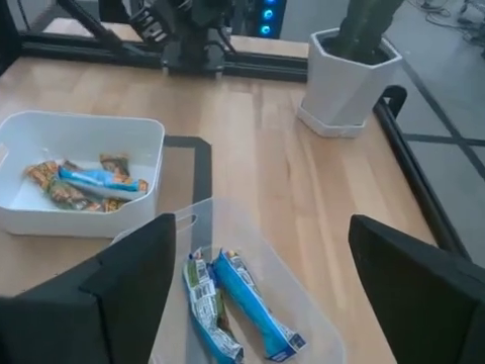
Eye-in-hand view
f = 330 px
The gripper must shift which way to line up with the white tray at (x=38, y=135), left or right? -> left
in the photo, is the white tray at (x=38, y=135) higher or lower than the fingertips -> higher
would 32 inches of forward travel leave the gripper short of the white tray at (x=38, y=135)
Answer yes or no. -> no
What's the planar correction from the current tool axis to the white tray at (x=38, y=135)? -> 10.8 inches to the left, then 1.6 inches down
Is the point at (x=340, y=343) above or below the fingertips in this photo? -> below
